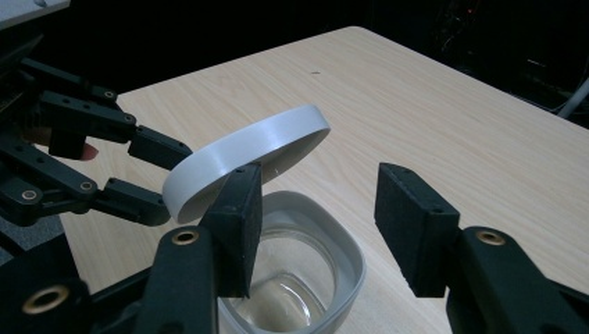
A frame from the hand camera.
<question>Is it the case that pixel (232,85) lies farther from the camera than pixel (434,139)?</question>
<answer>Yes</answer>
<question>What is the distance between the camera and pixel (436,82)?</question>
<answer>Maybe 48.6 centimetres.</answer>
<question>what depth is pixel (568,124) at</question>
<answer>Roughly 42.6 centimetres.</answer>
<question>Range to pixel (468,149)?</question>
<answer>That's 37.5 centimetres.</answer>
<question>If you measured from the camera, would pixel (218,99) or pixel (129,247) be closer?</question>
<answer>Pixel (129,247) is nearer.</answer>
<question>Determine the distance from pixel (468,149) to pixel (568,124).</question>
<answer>Approximately 18.4 centimetres.</answer>
